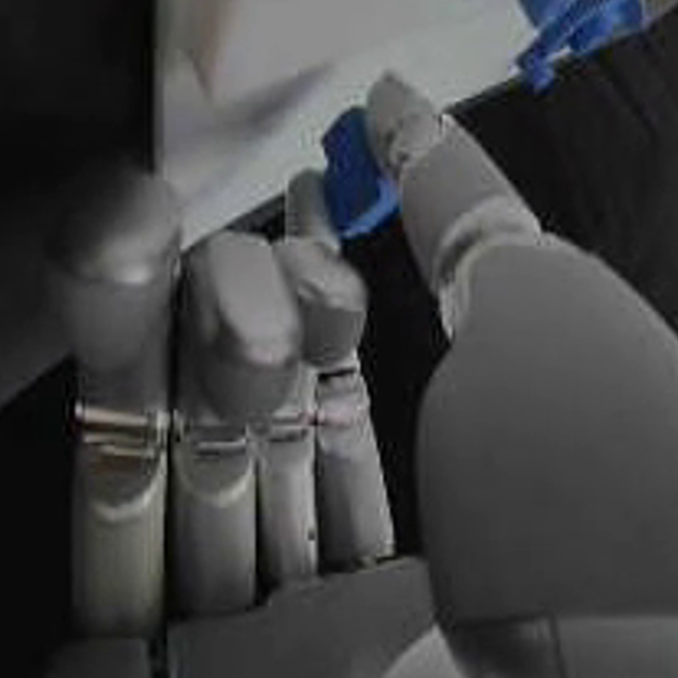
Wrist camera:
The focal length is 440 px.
1. Using depth, how far is the spot at pixel (348,76) from the spot at pixel (8,237) (cm)?
10.7 centimetres.
2. Which one is less deep in the scene, the spot at pixel (656,207) or the spot at pixel (348,76)?
The spot at pixel (348,76).
3. Which of the spot at pixel (673,247) and the spot at pixel (669,54) is the camera farther from?
The spot at pixel (669,54).
4. From where this photo was taken, how far away is the spot at pixel (8,237) (cm)?
9.7 centimetres.
5. Would you say the spot at pixel (21,312) or the spot at pixel (561,185) is farther from the camera?
The spot at pixel (561,185).
6. The spot at pixel (673,247) is how far from the spot at pixel (669,54) (cm)?
88.4 centimetres.
